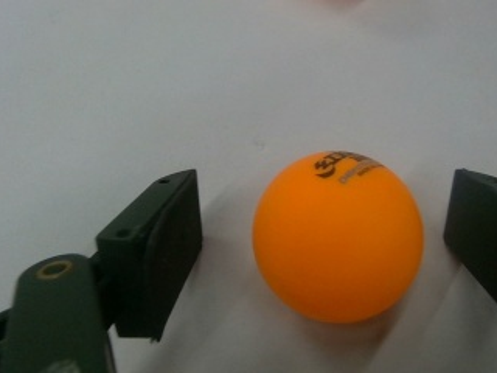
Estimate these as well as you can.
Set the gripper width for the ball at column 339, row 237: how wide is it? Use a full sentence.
The real-world width of the ball at column 339, row 237 is close to 3.8 cm.

